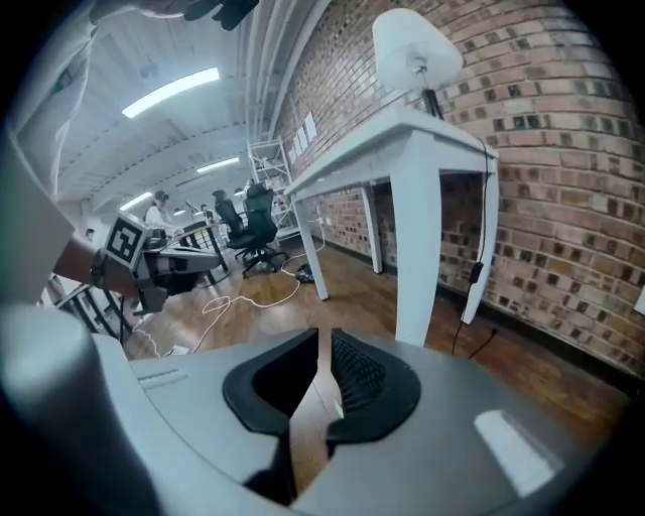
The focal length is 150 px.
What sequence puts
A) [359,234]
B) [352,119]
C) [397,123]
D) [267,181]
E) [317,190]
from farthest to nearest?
[267,181] → [359,234] → [352,119] → [317,190] → [397,123]

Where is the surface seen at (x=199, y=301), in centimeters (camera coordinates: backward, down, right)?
(-132.2, 52.5, -137.6)

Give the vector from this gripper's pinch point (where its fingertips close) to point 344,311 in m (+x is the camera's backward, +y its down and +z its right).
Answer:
(-0.774, 0.302, 0.123)

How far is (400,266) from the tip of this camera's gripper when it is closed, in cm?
18.4

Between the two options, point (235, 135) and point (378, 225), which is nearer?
point (378, 225)

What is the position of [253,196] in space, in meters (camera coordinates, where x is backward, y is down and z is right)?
(-1.902, -0.804, -0.994)

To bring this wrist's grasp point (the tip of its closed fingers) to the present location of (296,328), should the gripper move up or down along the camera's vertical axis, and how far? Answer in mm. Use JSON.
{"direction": "down", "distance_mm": 386}

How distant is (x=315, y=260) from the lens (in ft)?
3.06

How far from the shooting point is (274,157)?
2.95m

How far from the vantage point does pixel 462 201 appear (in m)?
0.51

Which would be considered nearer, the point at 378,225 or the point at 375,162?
the point at 375,162

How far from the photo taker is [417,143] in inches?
5.30

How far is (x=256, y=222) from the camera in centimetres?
166.2

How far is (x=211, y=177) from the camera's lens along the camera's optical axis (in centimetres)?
370.5

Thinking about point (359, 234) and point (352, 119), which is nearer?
point (352, 119)

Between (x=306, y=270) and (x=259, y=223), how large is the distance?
85.1 cm

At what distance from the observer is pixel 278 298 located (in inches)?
45.54

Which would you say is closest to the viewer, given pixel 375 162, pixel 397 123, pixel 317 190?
pixel 397 123

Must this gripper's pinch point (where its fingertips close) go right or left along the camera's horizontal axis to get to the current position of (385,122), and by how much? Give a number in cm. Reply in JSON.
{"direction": "right", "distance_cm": 7.6}

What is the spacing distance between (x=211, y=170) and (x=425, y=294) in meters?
5.66

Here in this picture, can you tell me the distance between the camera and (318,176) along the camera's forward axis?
1.270 feet

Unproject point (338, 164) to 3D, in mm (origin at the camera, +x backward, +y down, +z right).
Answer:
(-290, -188, 27)

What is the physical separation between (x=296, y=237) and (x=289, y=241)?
7.12 inches

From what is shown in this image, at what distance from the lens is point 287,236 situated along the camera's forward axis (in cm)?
292.0

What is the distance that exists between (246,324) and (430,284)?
1.11 m

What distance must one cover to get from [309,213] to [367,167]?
7.378 ft

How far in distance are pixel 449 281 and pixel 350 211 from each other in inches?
38.59
